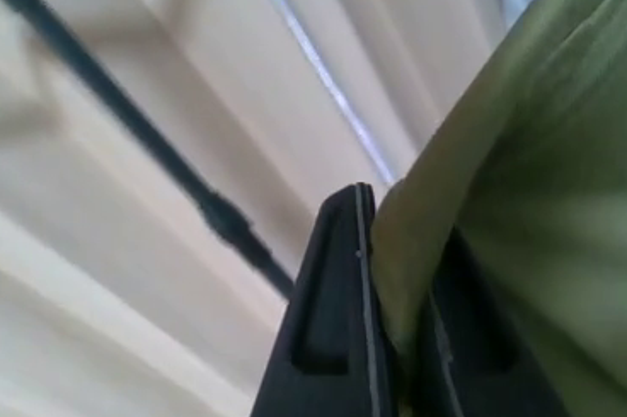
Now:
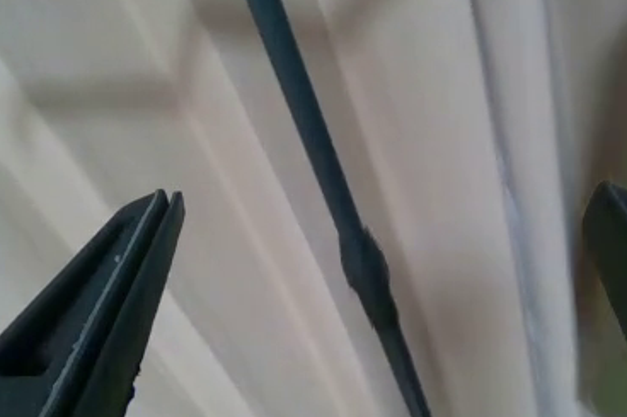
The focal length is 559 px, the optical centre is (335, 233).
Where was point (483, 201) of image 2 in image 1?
[338, 137]
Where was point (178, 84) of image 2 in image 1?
[46, 103]
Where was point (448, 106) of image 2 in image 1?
[279, 65]
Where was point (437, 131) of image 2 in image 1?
[278, 88]
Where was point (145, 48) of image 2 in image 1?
[2, 80]
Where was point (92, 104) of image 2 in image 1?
out of view
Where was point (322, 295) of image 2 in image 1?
hidden
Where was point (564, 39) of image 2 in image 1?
out of view
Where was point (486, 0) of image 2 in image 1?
out of view
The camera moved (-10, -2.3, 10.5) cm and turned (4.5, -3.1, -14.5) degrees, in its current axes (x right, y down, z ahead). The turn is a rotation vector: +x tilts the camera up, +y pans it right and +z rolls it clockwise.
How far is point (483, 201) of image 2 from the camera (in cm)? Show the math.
In image 1: (338, 137)
Lens distortion: small
With the camera's turn undone = (338, 137) rotated by (-4.5, 3.1, 14.5) degrees = (386, 189)
Disparity in x = 386 − 483 = -97 px
Pixels from centre = 386 − 335 = 51 px
Depth = (focal length × move right − pixels from centre × move ahead) ÷ disparity = (559 × (-10) − 51 × 10.5) ÷ (-97) = (-5590 − 535.5) ÷ (-97) = -6125.5 ÷ (-97) = 63.1 cm
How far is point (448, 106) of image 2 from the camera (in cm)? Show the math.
In image 1: (279, 65)
Lens distortion: small
With the camera's turn undone = (279, 65) rotated by (-4.5, 3.1, 14.5) degrees = (347, 107)
Disparity in x = 347 − 448 = -101 px
Pixels from centre = 347 − 335 = 12 px
Depth = (focal length × move right − pixels from centre × move ahead) ÷ disparity = (559 × (-10) − 12 × 10.5) ÷ (-101) = (-5590 − 126) ÷ (-101) = -5716 ÷ (-101) = 56.6 cm
